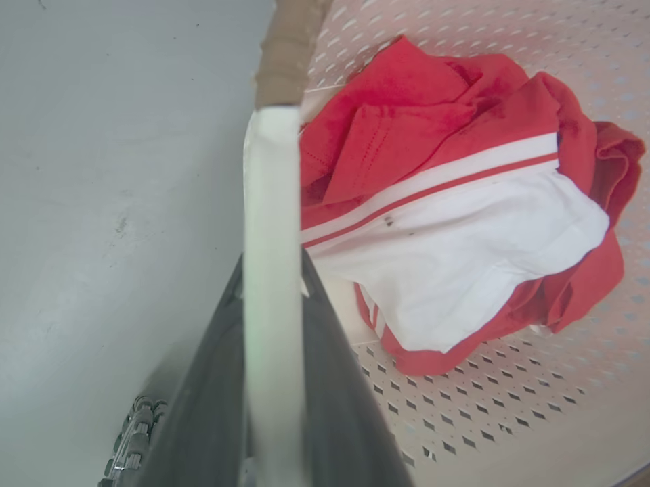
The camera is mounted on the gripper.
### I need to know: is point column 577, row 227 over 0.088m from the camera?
Yes.

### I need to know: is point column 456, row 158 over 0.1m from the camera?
Yes.

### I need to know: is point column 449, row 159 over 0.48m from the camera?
No.

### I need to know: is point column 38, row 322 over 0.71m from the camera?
No.

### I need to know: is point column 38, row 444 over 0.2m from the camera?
Yes.

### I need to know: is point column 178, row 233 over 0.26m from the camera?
Yes.

